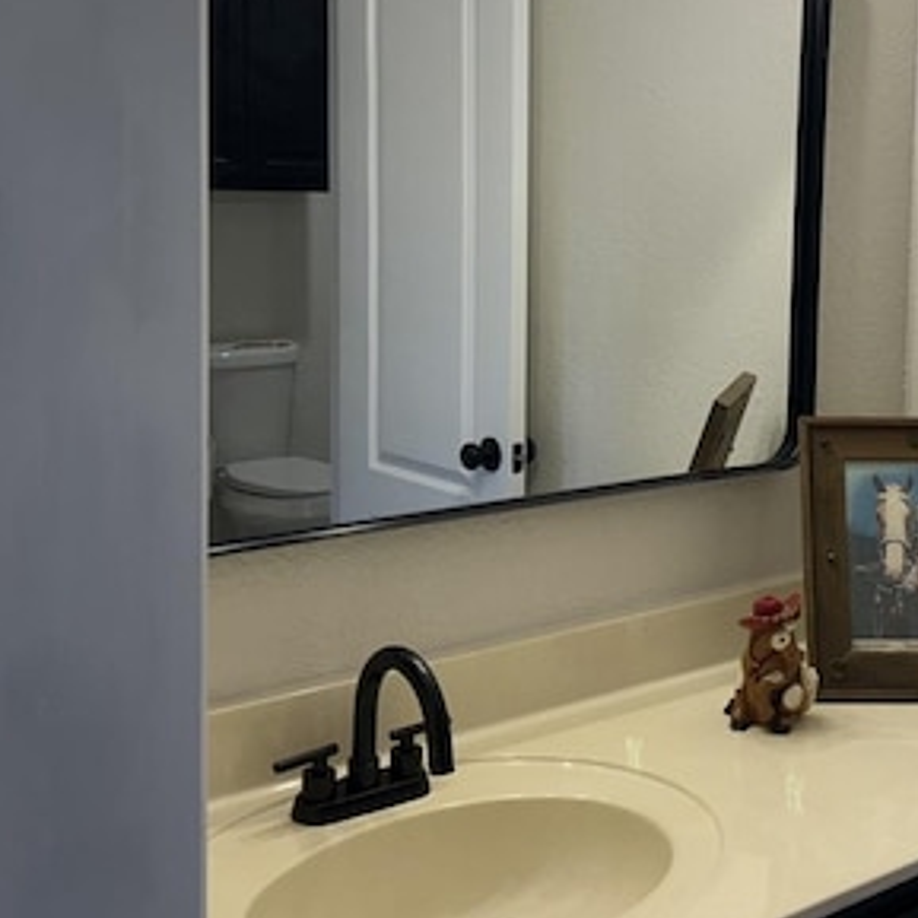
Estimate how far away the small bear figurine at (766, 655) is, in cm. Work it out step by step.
Edge pixels: (794, 593), (767, 731)
True size ≈ 15.9 cm
Apparent size = sqrt((794 - 767)^2 + (731 - 593)^2) = 141 px
Focal length ≈ 1520 px
Distance from the camera = focal length * true size / apparent size = 1520 * 15.9 / 141 = 171.4 cm
